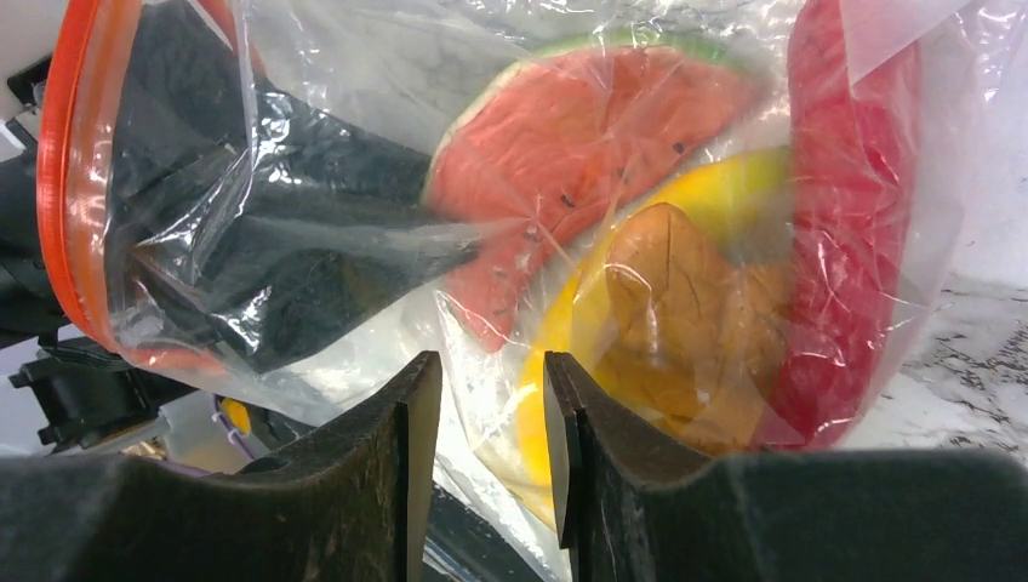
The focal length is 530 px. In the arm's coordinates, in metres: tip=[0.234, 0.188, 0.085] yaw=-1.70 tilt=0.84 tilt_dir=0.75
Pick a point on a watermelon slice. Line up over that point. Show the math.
Watermelon slice: pixel (583, 126)
Spot straight below the gripper: (571, 315)
Error right in the image ~ -0.008 m (measured in the arm's xy plane; from this camera angle, the point appears right of the landing spot)
Error up in the image ~ 0.060 m
Image right, in the arm's axes = (cos(yaw), sin(yaw)) = (cos(-1.70), sin(-1.70)) = (-0.129, -0.992)
Image up, in the arm's axes = (-sin(yaw), cos(yaw)) = (0.992, -0.129)
Move = error right * image right + error up * image up = -0.008 * (-0.129, -0.992) + 0.060 * (0.992, -0.129) = (0.061, 0.000) m
Target = tip + move = (0.234, 0.188) + (0.061, 0.000) = (0.295, 0.188) m
Distance to move = sqrt(0.061**2 + 0.000**2) = 0.061 m
Already lined up (within 0.02 m)? 0.061 >= 0.02, so no
